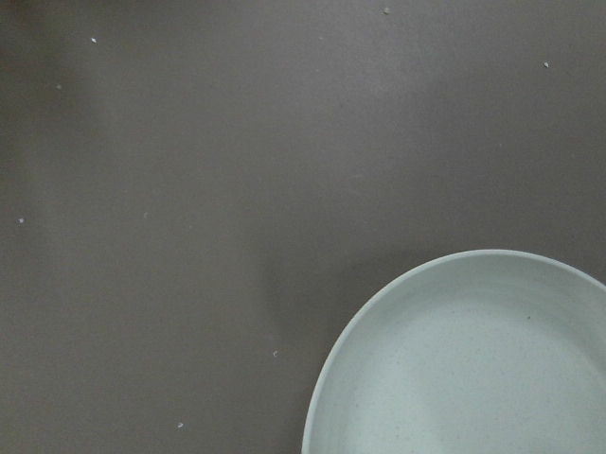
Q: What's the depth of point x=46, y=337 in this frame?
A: It's about 20.5 cm away.
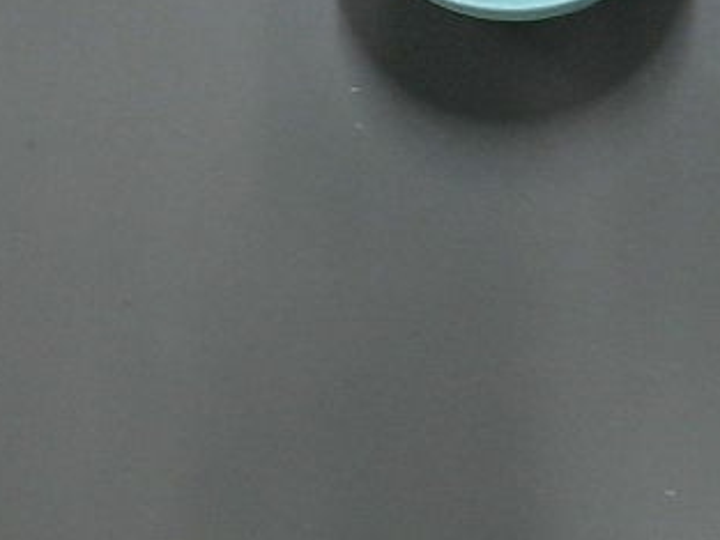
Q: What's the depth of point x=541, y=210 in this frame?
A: It's about 39.3 cm away.
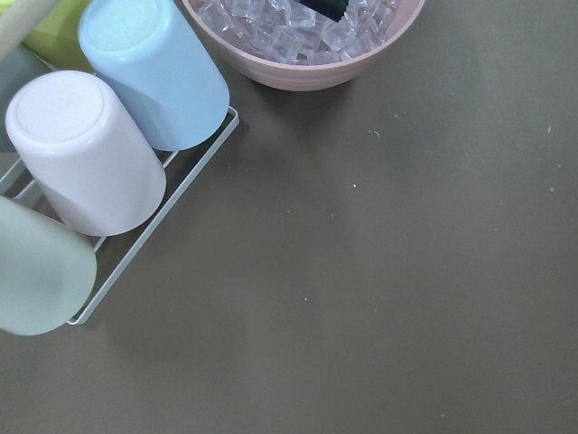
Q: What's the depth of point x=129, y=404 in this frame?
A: It's about 33.2 cm away.
